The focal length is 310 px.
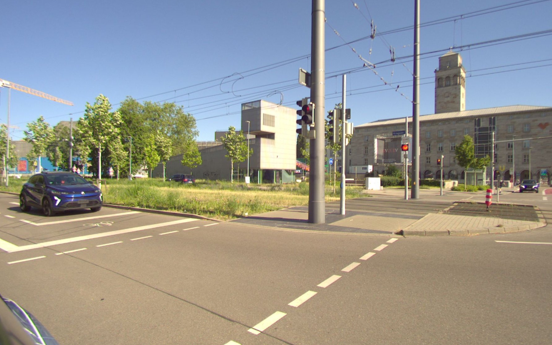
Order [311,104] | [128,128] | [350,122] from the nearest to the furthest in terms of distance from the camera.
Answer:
1. [311,104]
2. [350,122]
3. [128,128]

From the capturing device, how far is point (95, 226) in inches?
352

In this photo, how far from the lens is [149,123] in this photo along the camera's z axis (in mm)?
78783

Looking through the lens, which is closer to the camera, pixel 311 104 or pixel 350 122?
pixel 311 104

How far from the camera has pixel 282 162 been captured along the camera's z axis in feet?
177

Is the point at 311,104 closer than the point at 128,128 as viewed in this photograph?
Yes

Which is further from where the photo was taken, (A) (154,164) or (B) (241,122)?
(A) (154,164)

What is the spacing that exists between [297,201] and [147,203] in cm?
709

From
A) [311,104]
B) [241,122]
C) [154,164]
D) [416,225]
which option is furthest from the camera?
[154,164]

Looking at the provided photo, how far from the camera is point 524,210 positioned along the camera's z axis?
1188 centimetres

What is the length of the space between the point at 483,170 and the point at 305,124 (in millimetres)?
49555

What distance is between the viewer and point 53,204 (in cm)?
1091

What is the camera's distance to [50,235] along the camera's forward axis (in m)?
7.75

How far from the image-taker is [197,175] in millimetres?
60678

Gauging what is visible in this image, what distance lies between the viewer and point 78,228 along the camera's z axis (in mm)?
8814

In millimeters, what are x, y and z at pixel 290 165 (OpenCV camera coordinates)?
(2694, -1339, 55672)

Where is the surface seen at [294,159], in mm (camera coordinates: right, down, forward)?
(3401, -2381, 56525)

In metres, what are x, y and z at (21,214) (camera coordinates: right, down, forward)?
(-9.84, 1.58, 12.04)

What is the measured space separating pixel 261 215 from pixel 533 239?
7071 mm

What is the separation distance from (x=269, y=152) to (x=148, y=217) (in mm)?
41150

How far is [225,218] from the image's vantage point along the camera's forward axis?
982cm

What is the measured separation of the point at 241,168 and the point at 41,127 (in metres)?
30.6

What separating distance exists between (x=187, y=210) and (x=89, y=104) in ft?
37.2
